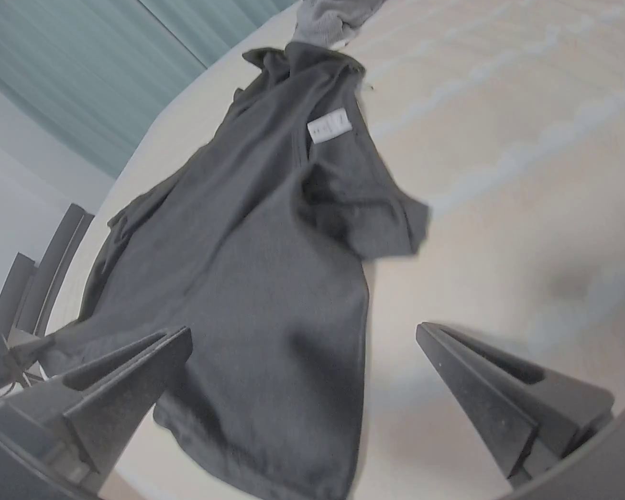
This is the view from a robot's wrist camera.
The spot at (132, 61) lies at roughly 108.3 cm from the camera.
From the viewpoint of this photo, the spot at (477, 33) is 14.0 cm away.
Looking through the camera, the spot at (351, 419) is about 9.8 cm away.
The spot at (186, 27) appears at a camera distance of 97.8 cm.
